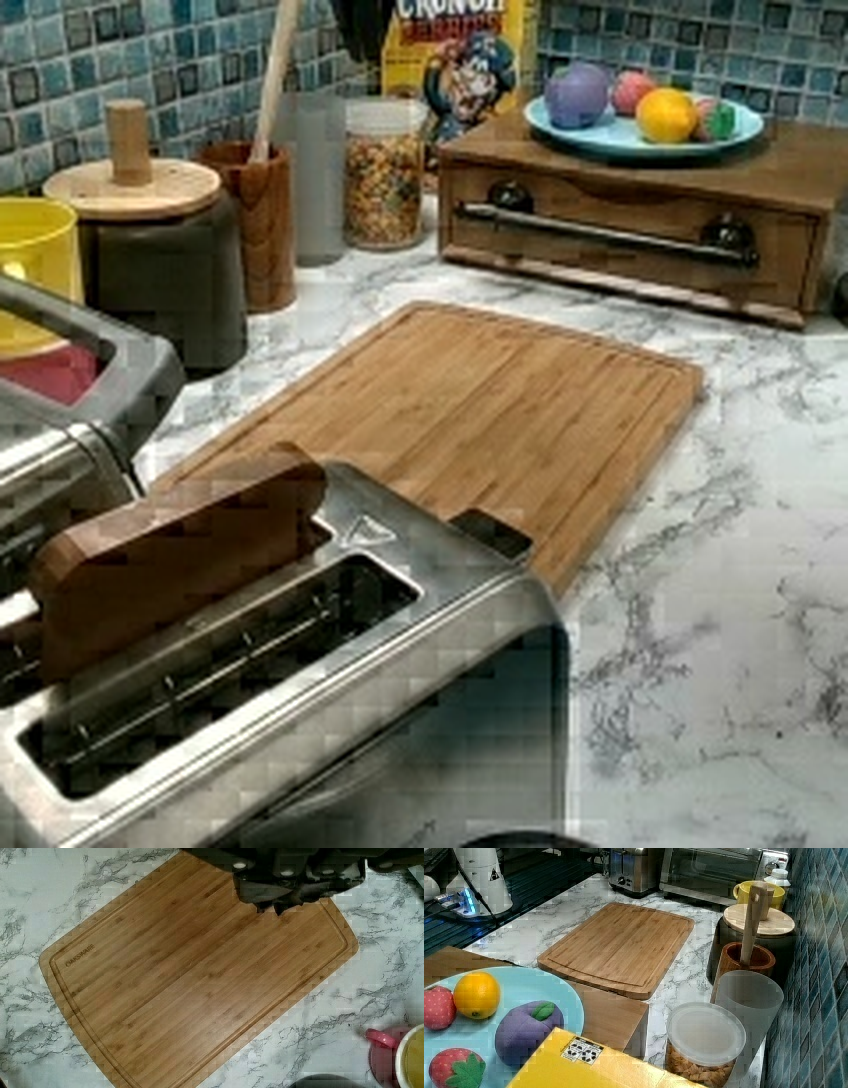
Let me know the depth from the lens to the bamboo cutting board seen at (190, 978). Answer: about 452 mm
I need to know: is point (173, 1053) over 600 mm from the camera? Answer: no
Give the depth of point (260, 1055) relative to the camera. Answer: about 441 mm
